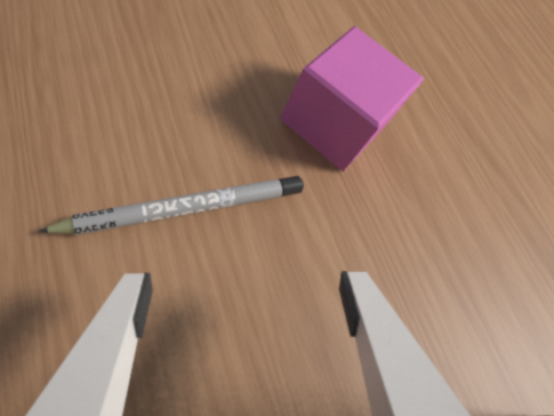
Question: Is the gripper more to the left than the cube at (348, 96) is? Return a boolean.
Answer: true

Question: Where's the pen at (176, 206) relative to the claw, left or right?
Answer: left

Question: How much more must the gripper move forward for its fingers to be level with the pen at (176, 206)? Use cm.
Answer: about 4.2 cm

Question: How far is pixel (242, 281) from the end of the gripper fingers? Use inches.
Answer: about 1.5 in

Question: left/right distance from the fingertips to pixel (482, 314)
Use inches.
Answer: right by 3.8 in

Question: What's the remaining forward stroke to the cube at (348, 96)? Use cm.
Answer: about 6.7 cm

